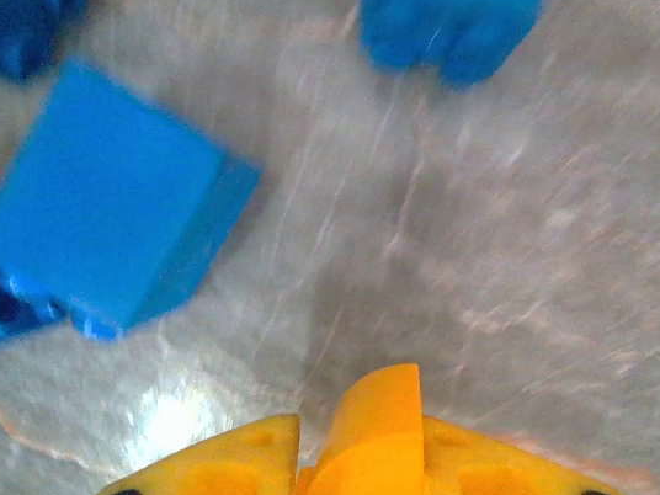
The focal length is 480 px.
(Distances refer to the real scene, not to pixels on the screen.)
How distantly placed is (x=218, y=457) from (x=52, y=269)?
0.045m

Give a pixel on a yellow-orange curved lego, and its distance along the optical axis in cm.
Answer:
(373, 461), 6.5 cm

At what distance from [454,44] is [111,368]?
0.107 metres

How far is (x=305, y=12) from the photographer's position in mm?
113

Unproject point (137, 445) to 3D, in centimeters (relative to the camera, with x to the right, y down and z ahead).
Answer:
(-4.8, 4.9, 12.1)

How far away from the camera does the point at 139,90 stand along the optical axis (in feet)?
0.383

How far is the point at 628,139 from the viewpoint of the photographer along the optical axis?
0.357 ft

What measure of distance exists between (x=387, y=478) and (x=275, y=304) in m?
0.059

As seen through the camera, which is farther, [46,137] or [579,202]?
[579,202]

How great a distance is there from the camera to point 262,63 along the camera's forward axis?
11.4cm

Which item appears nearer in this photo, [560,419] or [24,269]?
[24,269]

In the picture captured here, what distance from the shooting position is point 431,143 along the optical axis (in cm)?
11.2

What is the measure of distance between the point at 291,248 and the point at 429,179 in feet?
0.120

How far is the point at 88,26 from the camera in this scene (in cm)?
11.7

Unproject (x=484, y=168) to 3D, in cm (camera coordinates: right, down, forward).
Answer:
(3.6, -1.9, 11.2)

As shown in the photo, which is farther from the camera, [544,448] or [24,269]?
[544,448]

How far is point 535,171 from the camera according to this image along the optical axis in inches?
4.36

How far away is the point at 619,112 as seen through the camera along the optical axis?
109mm
